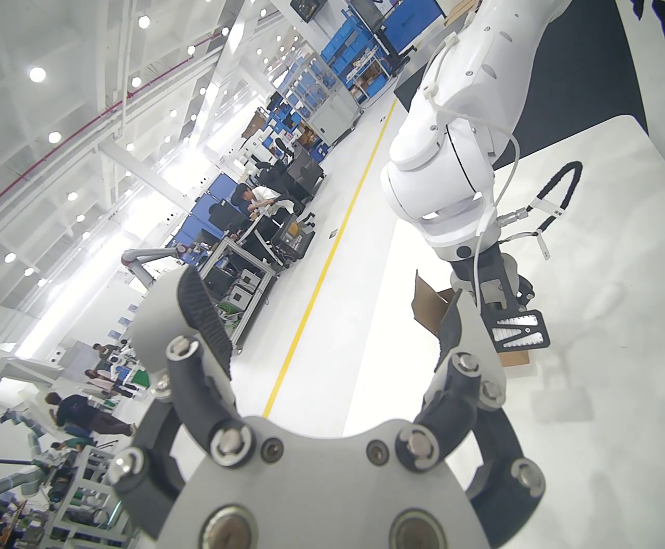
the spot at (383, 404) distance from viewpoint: 52cm
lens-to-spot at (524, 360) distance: 36cm
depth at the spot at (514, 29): 22cm
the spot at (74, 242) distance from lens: 576cm
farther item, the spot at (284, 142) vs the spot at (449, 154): The spot at (284, 142)
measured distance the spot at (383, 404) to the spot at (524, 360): 27cm
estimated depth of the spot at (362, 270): 208cm
